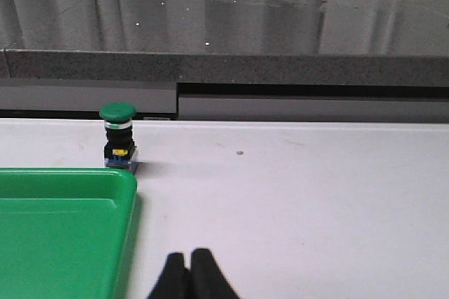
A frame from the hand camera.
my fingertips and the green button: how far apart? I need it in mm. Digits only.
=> 344
